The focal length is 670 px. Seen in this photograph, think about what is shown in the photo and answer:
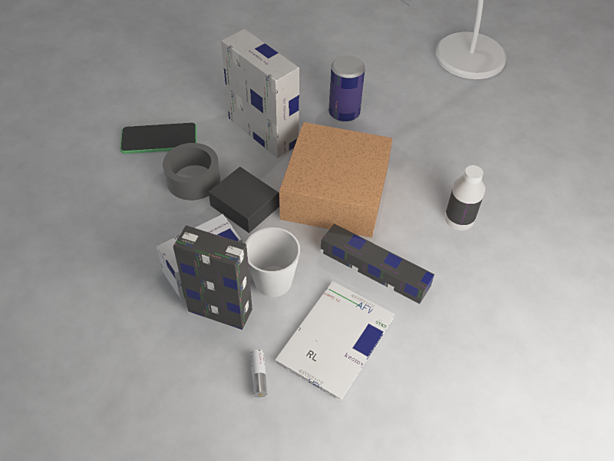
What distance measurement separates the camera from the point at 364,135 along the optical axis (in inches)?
48.54

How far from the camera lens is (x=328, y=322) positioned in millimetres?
1073

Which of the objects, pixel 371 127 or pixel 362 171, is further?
pixel 371 127

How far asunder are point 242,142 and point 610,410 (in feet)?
2.643

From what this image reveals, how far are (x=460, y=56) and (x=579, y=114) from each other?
28.4 centimetres

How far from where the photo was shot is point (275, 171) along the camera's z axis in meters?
1.286

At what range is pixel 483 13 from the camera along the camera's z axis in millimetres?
1617

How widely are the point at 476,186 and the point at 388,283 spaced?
8.71 inches

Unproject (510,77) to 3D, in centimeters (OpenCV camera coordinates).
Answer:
(44.7, -33.5, 147.0)

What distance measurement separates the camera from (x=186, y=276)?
1.002 metres

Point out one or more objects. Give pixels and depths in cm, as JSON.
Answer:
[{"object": "bottle", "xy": [465, 199], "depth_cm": 114.1}, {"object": "box", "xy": [214, 276], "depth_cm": 97.2}, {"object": "cup", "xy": [272, 257], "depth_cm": 113.1}]

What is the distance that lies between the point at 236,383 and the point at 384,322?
255 millimetres

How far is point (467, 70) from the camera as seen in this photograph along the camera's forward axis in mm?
1455

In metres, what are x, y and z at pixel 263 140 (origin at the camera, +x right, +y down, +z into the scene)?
(-0.085, -0.175, 1.310)

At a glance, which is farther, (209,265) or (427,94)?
(427,94)

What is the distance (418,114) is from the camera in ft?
4.566

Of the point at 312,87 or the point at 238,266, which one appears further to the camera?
the point at 312,87

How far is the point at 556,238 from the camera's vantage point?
3.932 feet
